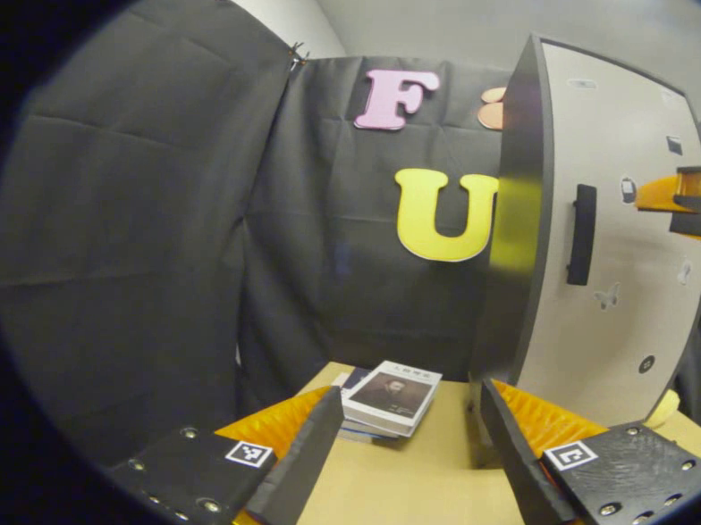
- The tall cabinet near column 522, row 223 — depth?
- 39.2 cm
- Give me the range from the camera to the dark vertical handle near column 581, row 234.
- 26.4 cm
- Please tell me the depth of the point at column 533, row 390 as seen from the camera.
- 32.2 cm
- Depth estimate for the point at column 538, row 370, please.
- 31.8 cm
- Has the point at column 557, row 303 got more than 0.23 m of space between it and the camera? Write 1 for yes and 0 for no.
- 1
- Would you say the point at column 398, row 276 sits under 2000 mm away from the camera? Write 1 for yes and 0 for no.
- 1
